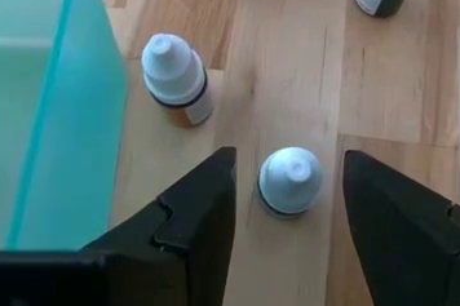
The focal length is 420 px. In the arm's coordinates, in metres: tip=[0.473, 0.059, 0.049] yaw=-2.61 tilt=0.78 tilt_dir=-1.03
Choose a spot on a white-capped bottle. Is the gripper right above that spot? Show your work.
White-capped bottle: pixel (288, 180)
Where the gripper would land: (299, 171)
Offset right in the picture ~ -0.003 m
Offset up in the picture ~ -0.005 m
Picture right, in the arm's axes = (cos(yaw), sin(yaw)) = (cos(-2.61), sin(-2.61)) = (-0.862, -0.507)
Picture up, in the arm's axes = (-sin(yaw), cos(yaw)) = (0.507, -0.862)
Move = offset right * picture right + offset up * picture up = -0.003 * (-0.862, -0.507) + (-0.005) * (0.507, -0.862) = (0.000, 0.006) m
Target = tip + move = (0.473, 0.059) + (0.000, 0.006) = (0.473, 0.065) m
Distance to move = sqrt(0.000**2 + 0.006**2) = 0.006 m
Lined up (within 0.02 m)? 0.006 < 0.02, so yes
